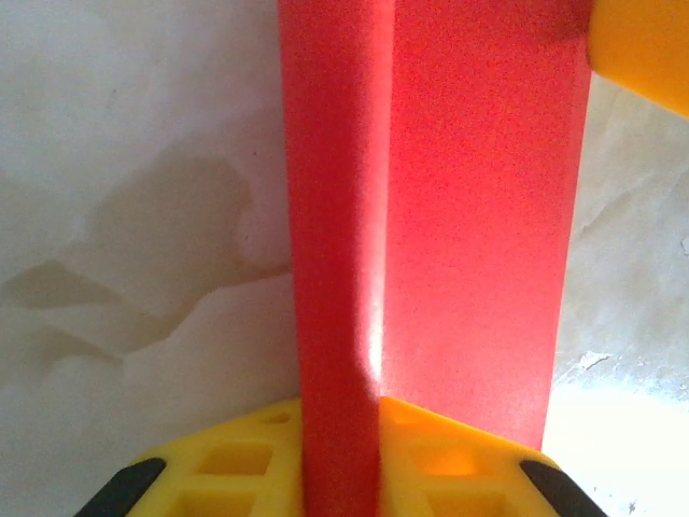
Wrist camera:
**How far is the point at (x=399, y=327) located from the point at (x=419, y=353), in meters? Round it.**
0.01m

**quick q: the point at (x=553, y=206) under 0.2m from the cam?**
yes

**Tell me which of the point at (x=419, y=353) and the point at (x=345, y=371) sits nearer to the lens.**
the point at (x=345, y=371)

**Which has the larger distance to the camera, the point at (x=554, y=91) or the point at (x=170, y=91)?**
the point at (x=554, y=91)

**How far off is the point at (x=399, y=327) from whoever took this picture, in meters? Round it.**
0.09m

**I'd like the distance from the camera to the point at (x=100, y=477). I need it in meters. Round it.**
0.08m

